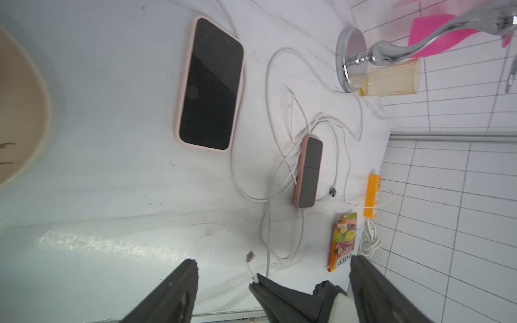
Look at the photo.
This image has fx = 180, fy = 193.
Prompt: How far left or right, up or down, and forward or back must the fingertips move to reach the pink-cased phone near column 200, row 17?
Response: 7.8 cm to the left, 13.4 cm up and 20.3 cm forward in the hand's frame.

